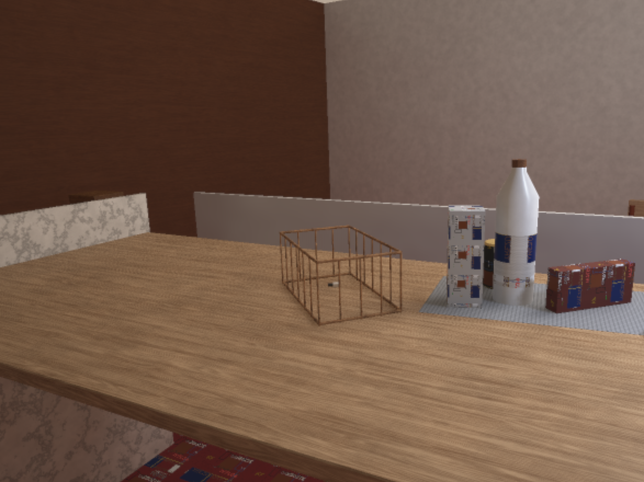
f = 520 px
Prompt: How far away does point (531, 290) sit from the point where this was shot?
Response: about 110.7 cm

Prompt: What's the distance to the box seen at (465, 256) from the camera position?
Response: about 108.0 cm

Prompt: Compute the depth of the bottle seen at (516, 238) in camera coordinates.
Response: about 107.2 cm

